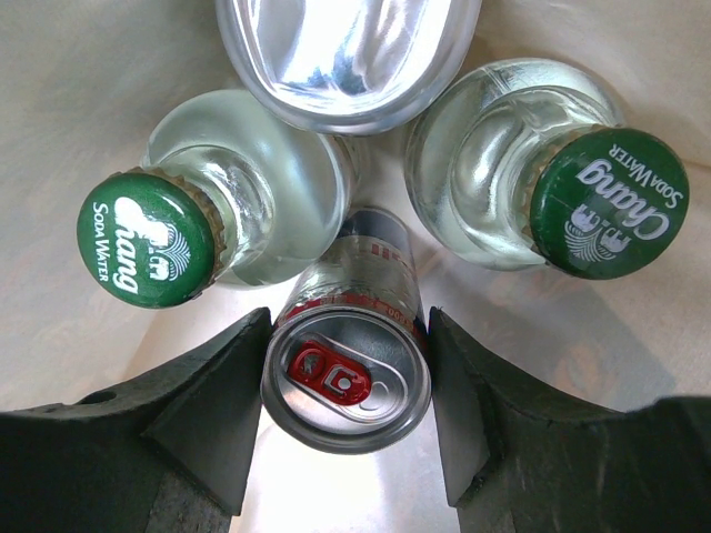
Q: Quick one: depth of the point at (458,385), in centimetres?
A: 9.5 cm
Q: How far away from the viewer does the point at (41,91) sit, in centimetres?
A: 8.6 cm
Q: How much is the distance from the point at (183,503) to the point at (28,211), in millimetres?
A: 89 mm
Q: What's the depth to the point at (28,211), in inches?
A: 4.6 in
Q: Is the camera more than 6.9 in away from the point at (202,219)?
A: no
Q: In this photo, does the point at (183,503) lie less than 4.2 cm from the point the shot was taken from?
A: no
